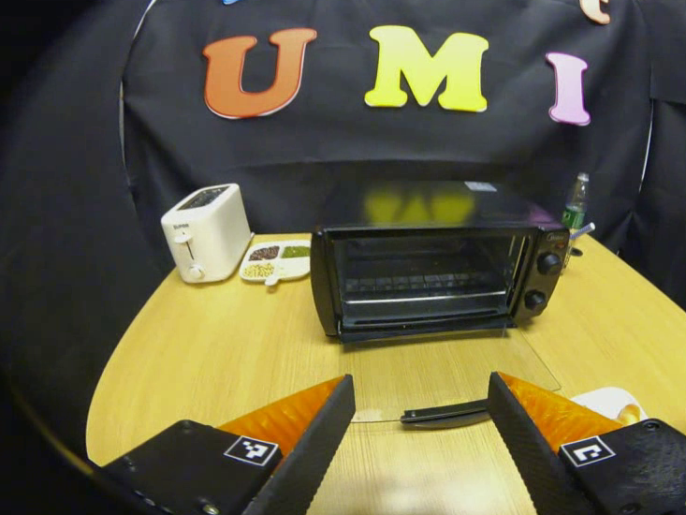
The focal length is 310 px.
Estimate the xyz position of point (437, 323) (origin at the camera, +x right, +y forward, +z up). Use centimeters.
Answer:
(12.1, 37.0, -10.0)

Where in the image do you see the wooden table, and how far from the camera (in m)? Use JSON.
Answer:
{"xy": [206, 360], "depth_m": 0.355}

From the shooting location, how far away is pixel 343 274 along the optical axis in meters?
0.370

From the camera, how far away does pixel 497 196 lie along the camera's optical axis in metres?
0.396

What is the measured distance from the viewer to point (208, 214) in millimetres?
473

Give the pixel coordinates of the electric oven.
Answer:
[430, 272]

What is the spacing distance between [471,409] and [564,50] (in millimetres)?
1008

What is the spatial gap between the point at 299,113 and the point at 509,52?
1.867 ft

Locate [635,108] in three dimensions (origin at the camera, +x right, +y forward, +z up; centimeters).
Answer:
(89.8, 49.5, 58.8)

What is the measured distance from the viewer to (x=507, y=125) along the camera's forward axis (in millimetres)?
611

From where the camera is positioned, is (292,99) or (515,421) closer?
(515,421)

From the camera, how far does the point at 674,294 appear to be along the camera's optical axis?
539mm

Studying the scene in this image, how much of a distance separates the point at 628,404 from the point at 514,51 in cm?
90.0

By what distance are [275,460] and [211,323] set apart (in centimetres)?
40.1

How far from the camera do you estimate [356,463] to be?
0.222m

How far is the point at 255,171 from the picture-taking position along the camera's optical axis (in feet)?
2.279

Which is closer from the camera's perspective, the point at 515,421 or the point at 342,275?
the point at 515,421

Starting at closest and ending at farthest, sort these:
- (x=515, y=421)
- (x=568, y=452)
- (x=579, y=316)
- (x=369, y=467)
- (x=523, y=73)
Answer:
(x=568, y=452)
(x=515, y=421)
(x=369, y=467)
(x=579, y=316)
(x=523, y=73)

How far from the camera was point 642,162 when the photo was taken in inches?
22.78
